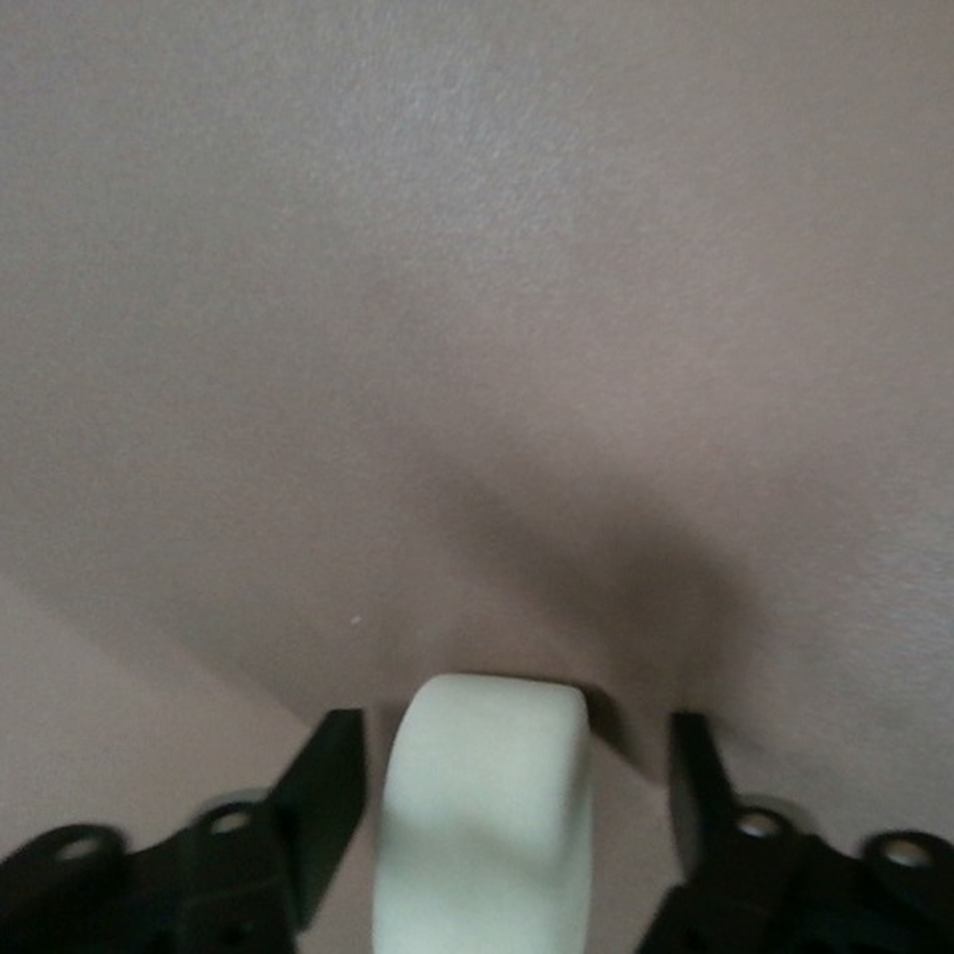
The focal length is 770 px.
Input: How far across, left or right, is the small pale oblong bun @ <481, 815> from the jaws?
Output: 0.002 m to the left.
